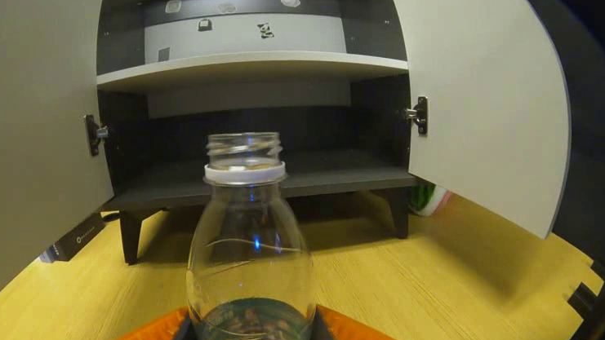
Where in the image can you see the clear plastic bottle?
(250,276)

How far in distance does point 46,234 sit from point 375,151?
0.523 meters

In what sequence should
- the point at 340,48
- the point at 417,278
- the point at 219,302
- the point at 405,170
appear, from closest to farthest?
1. the point at 219,302
2. the point at 417,278
3. the point at 405,170
4. the point at 340,48

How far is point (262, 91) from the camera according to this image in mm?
533

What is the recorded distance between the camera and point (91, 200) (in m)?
0.230

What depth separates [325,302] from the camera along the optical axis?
0.909 ft

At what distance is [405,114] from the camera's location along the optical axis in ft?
1.170

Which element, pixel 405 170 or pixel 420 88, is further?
pixel 405 170

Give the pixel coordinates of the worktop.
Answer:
[451,284]

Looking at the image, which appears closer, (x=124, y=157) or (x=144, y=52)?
(x=124, y=157)

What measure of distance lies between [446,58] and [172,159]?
1.785ft

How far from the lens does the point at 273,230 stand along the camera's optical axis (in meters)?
0.098

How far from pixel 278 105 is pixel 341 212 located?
0.946 feet

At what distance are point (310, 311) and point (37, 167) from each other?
0.254m

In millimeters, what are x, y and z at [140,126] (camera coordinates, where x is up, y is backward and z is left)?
(102, -416, 298)

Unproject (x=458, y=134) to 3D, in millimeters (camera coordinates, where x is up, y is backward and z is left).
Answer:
(55, -280, -195)

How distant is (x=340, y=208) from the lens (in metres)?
0.547

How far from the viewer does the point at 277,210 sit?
0.103m

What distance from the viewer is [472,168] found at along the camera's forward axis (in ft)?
0.858
